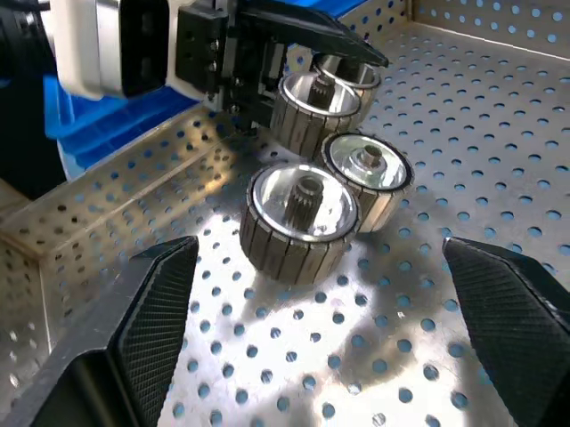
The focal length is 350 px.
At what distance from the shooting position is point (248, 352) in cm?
17.3

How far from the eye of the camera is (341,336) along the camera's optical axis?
6.59 inches

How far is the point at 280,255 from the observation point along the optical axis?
12.0 cm

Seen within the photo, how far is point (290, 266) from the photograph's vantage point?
0.122 m

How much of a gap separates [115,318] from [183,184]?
0.704ft

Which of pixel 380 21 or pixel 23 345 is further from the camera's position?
pixel 380 21

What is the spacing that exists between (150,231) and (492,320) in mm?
216

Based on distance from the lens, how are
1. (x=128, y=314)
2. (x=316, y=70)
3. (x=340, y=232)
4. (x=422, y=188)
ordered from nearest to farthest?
(x=128, y=314), (x=340, y=232), (x=316, y=70), (x=422, y=188)

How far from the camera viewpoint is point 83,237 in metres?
0.259

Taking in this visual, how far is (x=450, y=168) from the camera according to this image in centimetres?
21.0

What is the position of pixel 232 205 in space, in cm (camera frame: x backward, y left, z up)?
(-24.1, 3.3, 0.7)

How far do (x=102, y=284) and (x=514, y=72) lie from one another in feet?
1.048

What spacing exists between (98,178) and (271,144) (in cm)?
13.0

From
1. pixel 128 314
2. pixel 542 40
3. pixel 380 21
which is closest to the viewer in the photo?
pixel 128 314

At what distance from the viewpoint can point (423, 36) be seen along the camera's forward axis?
0.308m

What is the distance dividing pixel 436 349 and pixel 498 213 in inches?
3.23

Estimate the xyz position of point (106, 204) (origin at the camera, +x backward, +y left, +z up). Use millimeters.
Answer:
(-263, 132, 8)

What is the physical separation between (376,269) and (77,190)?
0.212m

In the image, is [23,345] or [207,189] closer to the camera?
[23,345]

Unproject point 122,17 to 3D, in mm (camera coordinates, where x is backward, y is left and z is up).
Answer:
(-121, 56, 70)

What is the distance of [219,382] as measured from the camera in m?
0.168

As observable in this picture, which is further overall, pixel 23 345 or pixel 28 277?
pixel 28 277

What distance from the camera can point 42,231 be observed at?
252 millimetres
